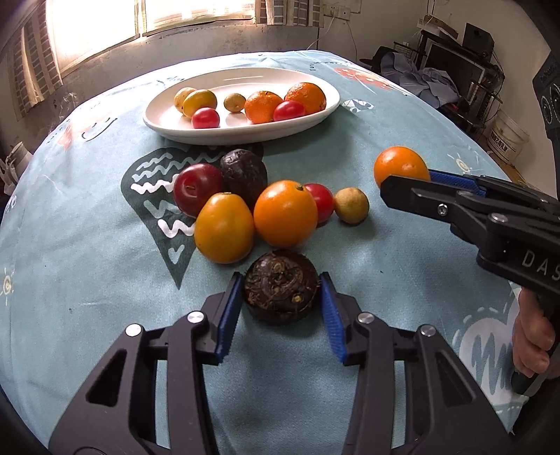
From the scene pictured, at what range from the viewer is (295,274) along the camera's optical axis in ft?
0.34

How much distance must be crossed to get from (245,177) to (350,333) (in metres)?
0.11

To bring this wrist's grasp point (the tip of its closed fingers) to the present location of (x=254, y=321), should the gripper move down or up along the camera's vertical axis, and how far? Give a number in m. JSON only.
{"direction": "down", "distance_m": 0.021}

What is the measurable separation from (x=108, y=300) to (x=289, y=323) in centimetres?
12.1

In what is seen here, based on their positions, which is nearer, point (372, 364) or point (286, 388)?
point (372, 364)

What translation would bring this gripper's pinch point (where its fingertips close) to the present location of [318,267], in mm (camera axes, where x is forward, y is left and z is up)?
(1, -24, 6)

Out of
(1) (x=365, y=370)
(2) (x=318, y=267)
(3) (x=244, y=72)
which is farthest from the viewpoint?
(3) (x=244, y=72)

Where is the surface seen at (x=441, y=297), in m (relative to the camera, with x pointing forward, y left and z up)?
(0.113, -0.113, -0.053)

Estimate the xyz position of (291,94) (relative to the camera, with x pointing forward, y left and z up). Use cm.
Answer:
(19.6, -1.2, 13.2)

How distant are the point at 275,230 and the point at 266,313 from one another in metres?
0.04

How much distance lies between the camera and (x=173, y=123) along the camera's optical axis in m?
0.22

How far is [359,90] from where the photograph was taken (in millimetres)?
305

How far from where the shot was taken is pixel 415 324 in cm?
10.4

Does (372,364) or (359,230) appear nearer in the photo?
(372,364)

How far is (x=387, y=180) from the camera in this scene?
0.342ft

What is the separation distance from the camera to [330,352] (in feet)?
0.32

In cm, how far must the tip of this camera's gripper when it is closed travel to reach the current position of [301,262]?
2.6

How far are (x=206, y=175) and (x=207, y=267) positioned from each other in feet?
0.20

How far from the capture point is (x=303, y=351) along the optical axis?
10.1cm

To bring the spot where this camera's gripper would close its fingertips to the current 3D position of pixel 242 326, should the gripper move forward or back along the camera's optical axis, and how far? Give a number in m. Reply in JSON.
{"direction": "back", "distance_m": 0.022}

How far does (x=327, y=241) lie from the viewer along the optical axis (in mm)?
144

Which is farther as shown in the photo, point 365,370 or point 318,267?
point 318,267

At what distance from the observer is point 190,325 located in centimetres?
6.9

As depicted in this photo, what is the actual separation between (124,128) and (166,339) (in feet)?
0.97

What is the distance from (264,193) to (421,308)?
4.91 inches

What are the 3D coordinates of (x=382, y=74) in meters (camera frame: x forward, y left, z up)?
(0.833, -0.534, 0.773)

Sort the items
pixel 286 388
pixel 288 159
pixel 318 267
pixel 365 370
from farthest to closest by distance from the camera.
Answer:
1. pixel 288 159
2. pixel 318 267
3. pixel 286 388
4. pixel 365 370
